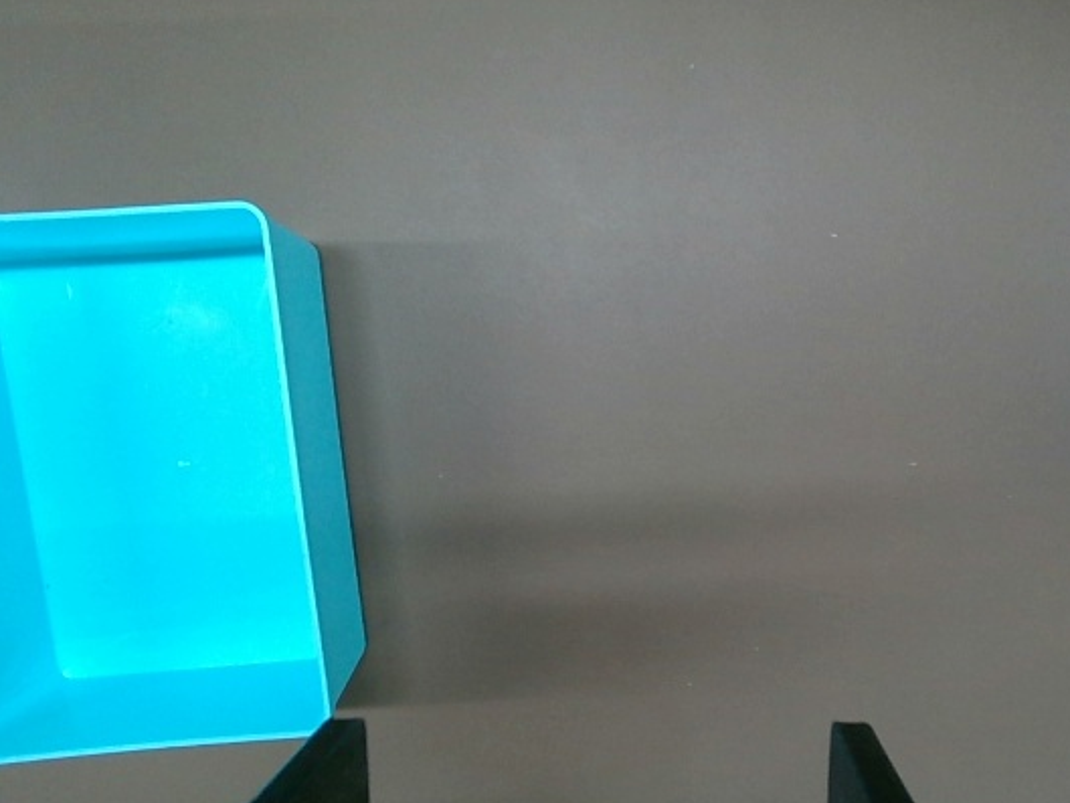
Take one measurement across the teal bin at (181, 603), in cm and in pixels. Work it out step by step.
True size ≈ 32.5 cm
Edges: (151, 206), (184, 743)
Apparent size = √((184 − 151)² + (743 − 206)²) = 538 px
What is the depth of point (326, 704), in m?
0.480
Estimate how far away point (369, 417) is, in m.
0.557
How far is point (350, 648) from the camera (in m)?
0.538
